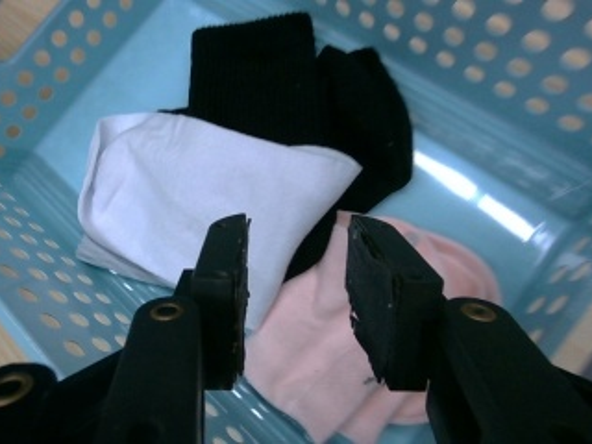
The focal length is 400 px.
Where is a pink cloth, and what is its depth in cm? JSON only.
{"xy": [308, 361], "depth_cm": 17.4}
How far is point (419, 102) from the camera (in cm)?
20.8
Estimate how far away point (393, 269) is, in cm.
7.5
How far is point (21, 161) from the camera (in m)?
0.253
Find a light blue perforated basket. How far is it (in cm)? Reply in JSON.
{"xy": [526, 78], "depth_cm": 16.6}
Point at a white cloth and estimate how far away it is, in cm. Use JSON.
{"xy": [182, 172], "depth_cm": 19.5}
